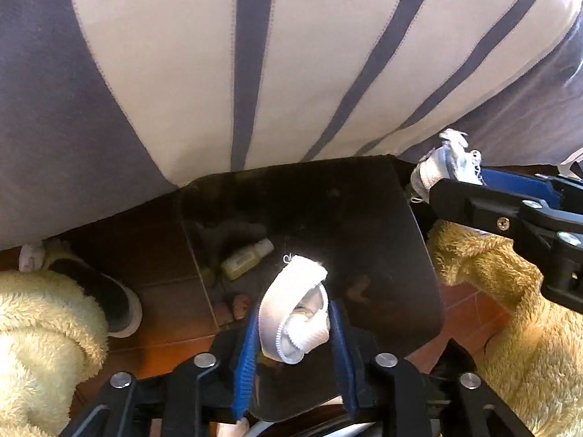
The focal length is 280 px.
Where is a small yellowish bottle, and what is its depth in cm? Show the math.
Location: (247, 258)
Endpoints: (223, 274), (271, 241)
Apparent size = sqrt((271 - 223)**2 + (274 - 241)**2) = 58 px
Actual size ~ 4.1 cm
Depth = focal length * actual size / apparent size = 280 * 4.1 / 58 = 19.8 cm
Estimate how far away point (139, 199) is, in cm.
16.5
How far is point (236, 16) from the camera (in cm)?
5.9
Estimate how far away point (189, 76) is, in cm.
7.8
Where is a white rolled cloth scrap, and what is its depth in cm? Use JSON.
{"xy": [297, 308], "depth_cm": 11.4}
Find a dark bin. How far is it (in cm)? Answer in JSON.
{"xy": [388, 226], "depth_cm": 23.1}
